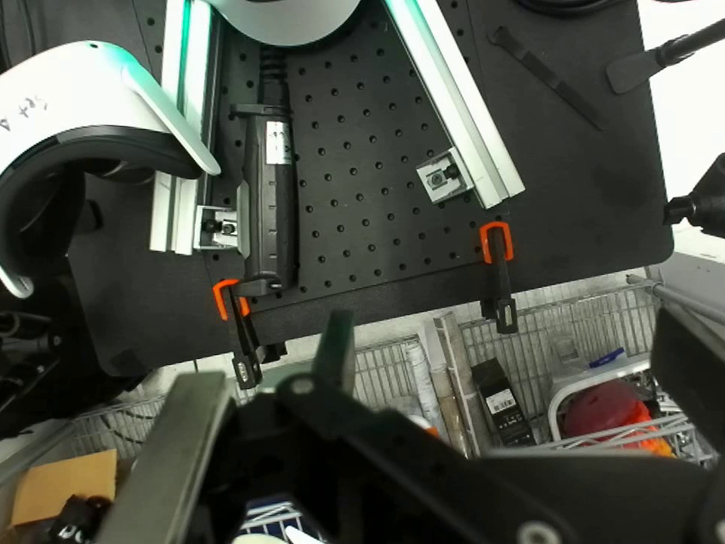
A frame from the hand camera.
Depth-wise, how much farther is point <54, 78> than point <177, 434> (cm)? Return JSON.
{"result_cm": 30.8}
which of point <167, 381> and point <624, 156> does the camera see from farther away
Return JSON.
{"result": "point <167, 381>"}
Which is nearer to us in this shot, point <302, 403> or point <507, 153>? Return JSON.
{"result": "point <302, 403>"}
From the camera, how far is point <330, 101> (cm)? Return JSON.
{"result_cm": 53.2}
